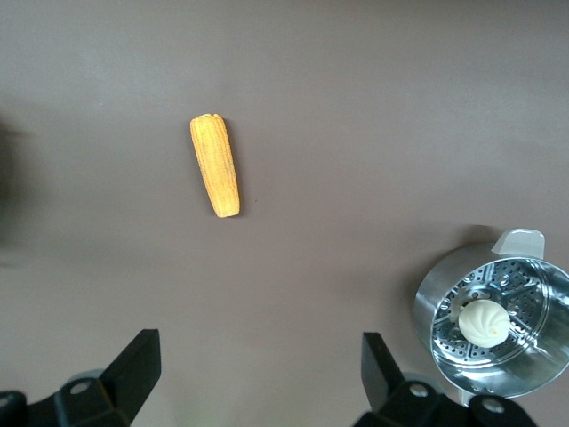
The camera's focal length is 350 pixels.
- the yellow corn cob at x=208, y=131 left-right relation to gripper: left
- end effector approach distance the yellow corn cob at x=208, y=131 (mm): 347
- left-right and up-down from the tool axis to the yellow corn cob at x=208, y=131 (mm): 98 left, then 140 up
